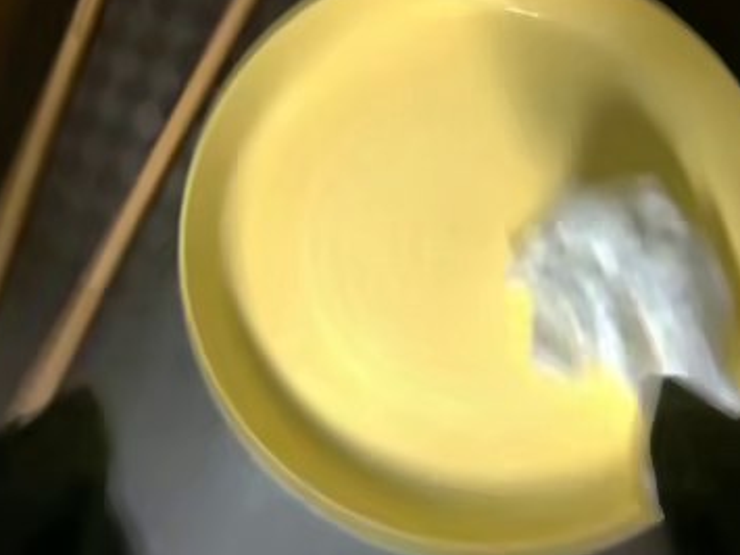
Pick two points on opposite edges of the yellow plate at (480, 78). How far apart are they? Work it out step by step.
Real span ≈ 18.7 cm
Opposite edges: (281, 480), (683, 25)
Span in the image = √((683 − 281)² + (480 − 25)²) = 607 px
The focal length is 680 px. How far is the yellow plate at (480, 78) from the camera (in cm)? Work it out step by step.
Distance from the camera = focal length × real span ÷ span in the image = 680 × 18.7 ÷ 607 = 20.9 cm
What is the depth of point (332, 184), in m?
0.233
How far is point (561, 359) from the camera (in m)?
0.207
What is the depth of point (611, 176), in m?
0.211
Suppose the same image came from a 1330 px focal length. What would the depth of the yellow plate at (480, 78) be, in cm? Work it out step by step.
Distance from the camera = focal length × real span ÷ span in the image = 1330 × 18.7 ÷ 607 = 41.0 cm
